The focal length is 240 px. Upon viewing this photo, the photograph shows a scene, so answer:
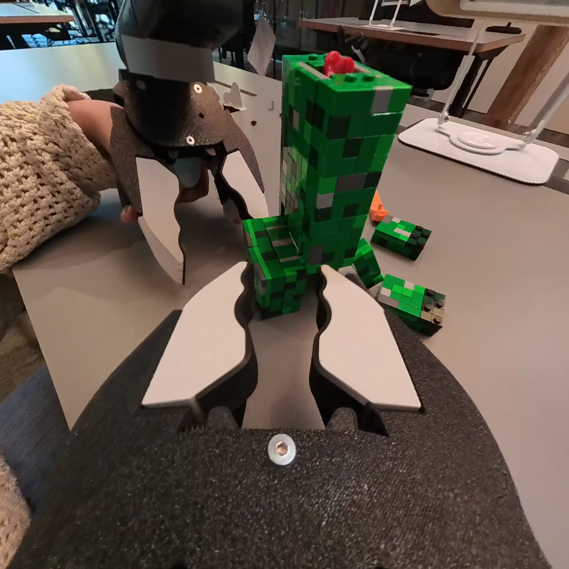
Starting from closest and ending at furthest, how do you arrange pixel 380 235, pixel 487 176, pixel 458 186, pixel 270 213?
pixel 380 235 < pixel 270 213 < pixel 458 186 < pixel 487 176

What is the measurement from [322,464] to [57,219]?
0.942 ft

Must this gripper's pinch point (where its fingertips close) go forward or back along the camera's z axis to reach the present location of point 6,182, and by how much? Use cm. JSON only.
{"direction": "forward", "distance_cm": 4.4}

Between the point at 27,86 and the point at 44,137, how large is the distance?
0.789 meters

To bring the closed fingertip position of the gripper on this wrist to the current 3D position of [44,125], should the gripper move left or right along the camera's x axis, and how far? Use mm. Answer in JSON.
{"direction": "left", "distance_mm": 190}

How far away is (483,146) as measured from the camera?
1.266ft

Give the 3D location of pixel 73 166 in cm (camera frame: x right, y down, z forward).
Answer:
(-18.3, -10.2, 20.7)

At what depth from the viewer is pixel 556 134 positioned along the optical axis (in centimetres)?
245.2

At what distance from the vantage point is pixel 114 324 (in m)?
0.182

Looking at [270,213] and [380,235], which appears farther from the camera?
[270,213]

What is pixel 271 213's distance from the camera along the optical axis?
0.274 metres

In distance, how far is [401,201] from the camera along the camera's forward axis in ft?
0.984

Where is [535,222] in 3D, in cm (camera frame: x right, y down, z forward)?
(29.4, -7.3, 28.0)

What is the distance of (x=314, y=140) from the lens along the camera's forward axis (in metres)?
0.109

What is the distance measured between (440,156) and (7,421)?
0.681 metres

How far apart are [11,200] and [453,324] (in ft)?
1.209

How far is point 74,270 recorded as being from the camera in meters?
0.213

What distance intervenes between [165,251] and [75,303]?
94 mm

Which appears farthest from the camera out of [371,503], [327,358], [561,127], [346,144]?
[561,127]

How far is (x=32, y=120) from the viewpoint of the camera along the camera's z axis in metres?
0.190

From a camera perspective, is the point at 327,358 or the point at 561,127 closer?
the point at 327,358

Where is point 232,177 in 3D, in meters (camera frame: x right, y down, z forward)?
(-0.043, -0.090, 0.199)

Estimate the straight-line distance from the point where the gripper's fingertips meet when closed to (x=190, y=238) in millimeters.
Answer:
146

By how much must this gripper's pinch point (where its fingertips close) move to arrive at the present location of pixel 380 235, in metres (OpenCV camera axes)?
(0.096, -0.039, 0.096)

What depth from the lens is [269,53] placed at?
2.725 metres

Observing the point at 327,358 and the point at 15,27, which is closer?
the point at 327,358

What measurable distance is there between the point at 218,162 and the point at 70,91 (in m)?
0.132
